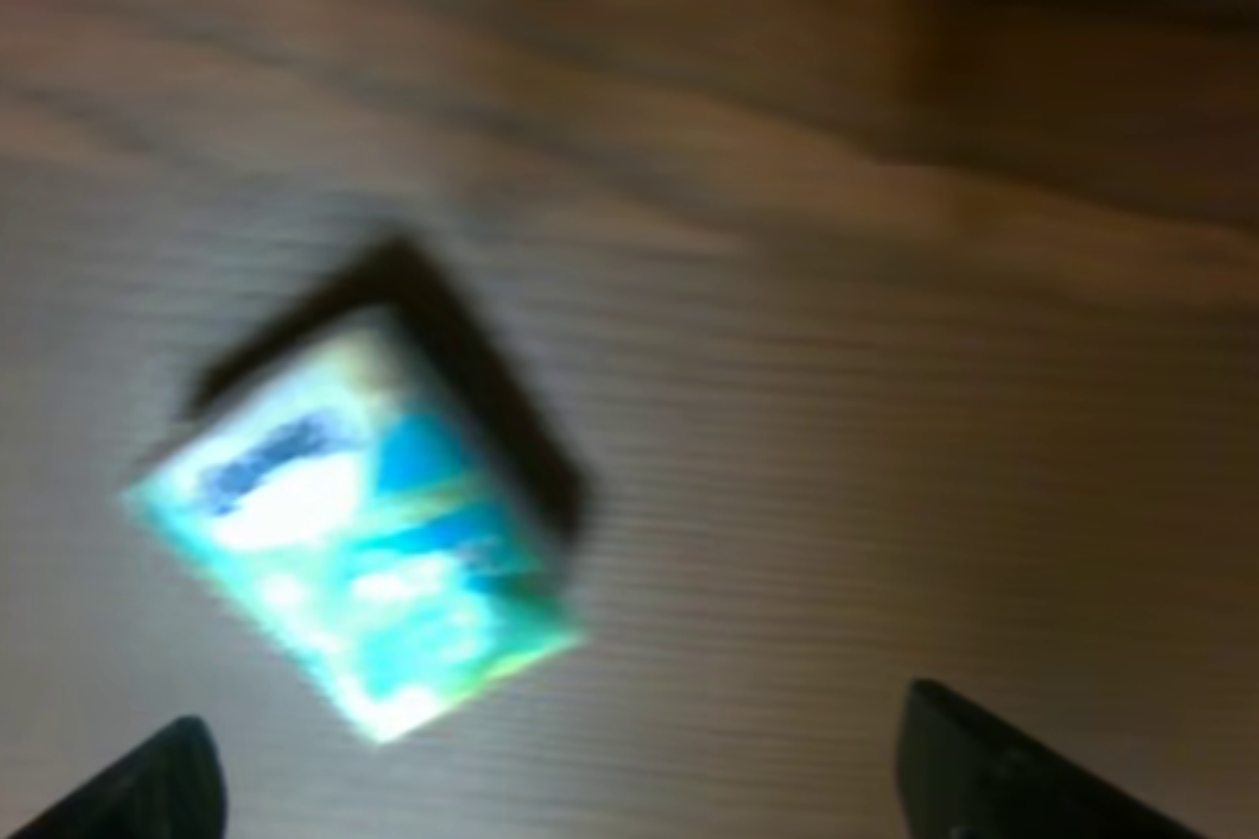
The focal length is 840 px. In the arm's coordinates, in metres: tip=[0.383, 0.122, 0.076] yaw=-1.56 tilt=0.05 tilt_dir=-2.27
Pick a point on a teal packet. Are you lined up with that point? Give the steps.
Teal packet: pixel (332, 503)
Spot straight below the gripper: (522, 445)
Error right in the image ≈ -0.033 m
Error up in the image ≈ 0.003 m
Image right, in the arm's axes = (cos(yaw), sin(yaw)) = (cos(-1.56), sin(-1.56)) = (0.011, -1.000)
Image up, in the arm's axes = (-sin(yaw), cos(yaw)) = (1.000, 0.011)
Move = error right × image right + error up × image up = -0.033 × (0.011, -1.000) + 0.003 × (1.000, 0.011) = (0.003, 0.033) m
Target = tip + move = (0.383, 0.122) + (0.003, 0.033) = (0.386, 0.155) m
Distance to move = √(0.003² + 0.033²) = 0.033 m
Lined up (within 0.02 m)? 0.033 ≥ 0.02, so no
